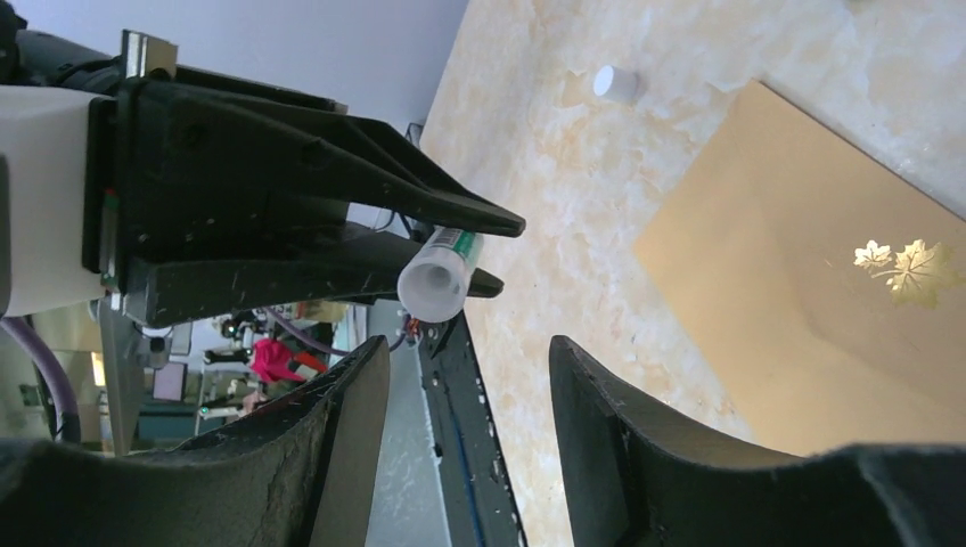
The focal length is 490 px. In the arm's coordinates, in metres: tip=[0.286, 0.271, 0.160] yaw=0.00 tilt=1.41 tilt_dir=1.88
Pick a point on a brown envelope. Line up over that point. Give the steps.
Brown envelope: at (819, 313)
Going straight down, the gripper lands at: (766, 379)
Gap right in the picture ≈ 0.028 m
Gap up in the picture ≈ 0.022 m
Picture right, in the arm's axes = (cos(yaw), sin(yaw)) = (cos(0.00), sin(0.00)) = (1.000, 0.000)
Picture up, in the arm's axes = (-sin(yaw), cos(yaw)) = (0.000, 1.000)
Move = gap right * picture right + gap up * picture up = 0.028 * (1.000, 0.000) + 0.022 * (0.000, 1.000) = (0.028, 0.022) m
Goal = tip + move = (0.286, 0.271) + (0.028, 0.022) = (0.314, 0.293) m
Distance to move = sqrt(0.028^2 + 0.022^2) = 0.036 m
Lined up before the move (within 0.02 m)? 0.036 >= 0.02, so no
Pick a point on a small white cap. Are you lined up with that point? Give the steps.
Small white cap: at (615, 82)
Going straight down, the gripper lands at: (766, 379)
Gap right in the picture ≈ -0.047 m
Gap up in the picture ≈ 0.189 m
Picture right, in the arm's axes = (cos(yaw), sin(yaw)) = (cos(0.00), sin(0.00)) = (1.000, 0.000)
Picture up, in the arm's axes = (-sin(yaw), cos(yaw)) = (0.000, 1.000)
Move = gap right * picture right + gap up * picture up = -0.047 * (1.000, 0.000) + 0.189 * (0.000, 1.000) = (-0.047, 0.189) m
Goal = tip + move = (0.286, 0.271) + (-0.047, 0.189) = (0.239, 0.460) m
Distance to move = sqrt((-0.047)^2 + 0.189^2) = 0.195 m
Lined up (within 0.02 m)? 0.195 >= 0.02, so no
